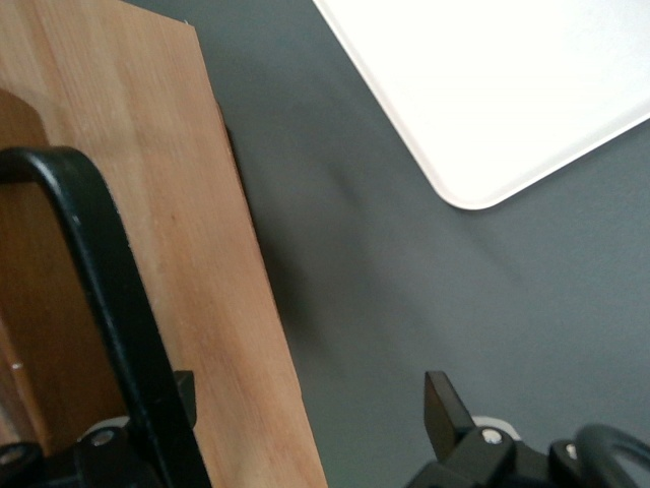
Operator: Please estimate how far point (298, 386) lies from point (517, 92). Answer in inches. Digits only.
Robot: 10.1
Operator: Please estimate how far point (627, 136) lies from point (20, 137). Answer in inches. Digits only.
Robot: 13.3
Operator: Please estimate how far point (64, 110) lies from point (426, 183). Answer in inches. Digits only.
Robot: 10.3
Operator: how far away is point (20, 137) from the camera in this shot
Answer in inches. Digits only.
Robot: 4.8
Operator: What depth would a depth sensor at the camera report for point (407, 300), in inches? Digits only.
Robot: 14.3
